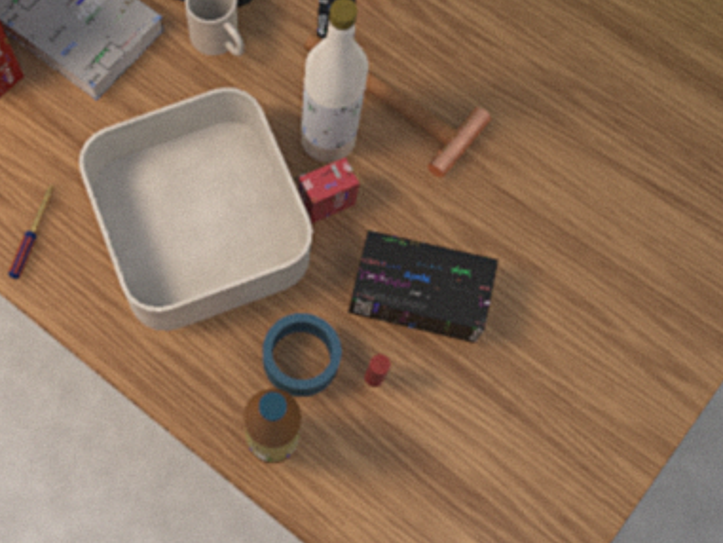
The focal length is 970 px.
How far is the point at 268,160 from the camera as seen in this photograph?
4.419ft

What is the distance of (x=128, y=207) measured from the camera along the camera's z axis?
1311 mm

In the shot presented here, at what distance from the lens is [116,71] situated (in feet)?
4.489

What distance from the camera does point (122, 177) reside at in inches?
52.20

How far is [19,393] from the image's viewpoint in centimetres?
193.8

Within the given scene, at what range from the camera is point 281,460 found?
120.3cm

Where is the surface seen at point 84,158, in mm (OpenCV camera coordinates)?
(-365, -150, 1245)

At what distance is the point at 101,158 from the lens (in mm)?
1304

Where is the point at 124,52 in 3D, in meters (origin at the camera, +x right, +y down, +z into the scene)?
(-0.338, -0.313, 1.358)

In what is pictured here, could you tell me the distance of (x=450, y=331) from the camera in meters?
1.267

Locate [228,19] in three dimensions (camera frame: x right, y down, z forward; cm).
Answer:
(-18.6, -34.9, 134.4)

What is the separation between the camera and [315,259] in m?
1.313
